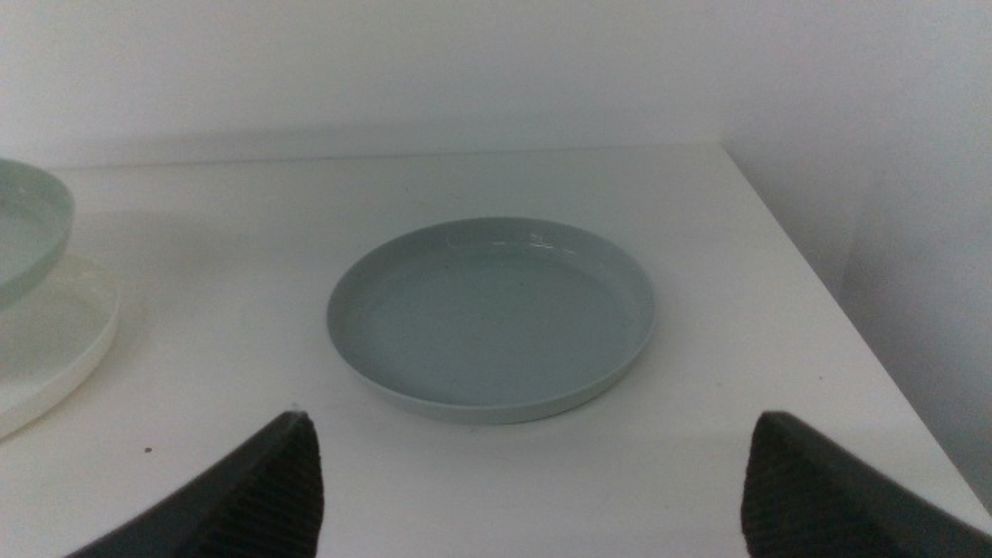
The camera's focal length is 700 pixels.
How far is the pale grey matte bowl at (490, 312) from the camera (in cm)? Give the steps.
Physical span ≈ 17.9 cm
Edges: (327, 320), (653, 320)
Span in pixels = 653 - 327 = 326 px
Distance = focal length · physical span / span in pixels = 700 · 17.9 / 326 = 38.4 cm
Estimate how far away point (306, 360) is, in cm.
38.6
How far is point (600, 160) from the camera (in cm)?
60.5
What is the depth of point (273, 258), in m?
0.48
